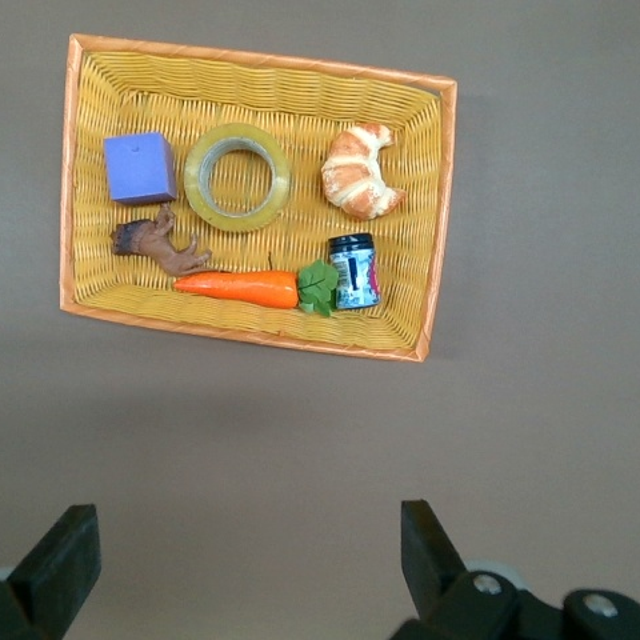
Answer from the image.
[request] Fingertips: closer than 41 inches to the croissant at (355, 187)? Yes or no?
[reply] Yes
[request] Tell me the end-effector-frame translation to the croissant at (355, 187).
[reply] Right: 3.4 inches, up: 6.1 inches, forward: 15.6 inches
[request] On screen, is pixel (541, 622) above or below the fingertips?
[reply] Below
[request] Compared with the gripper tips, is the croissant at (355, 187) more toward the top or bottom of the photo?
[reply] Top
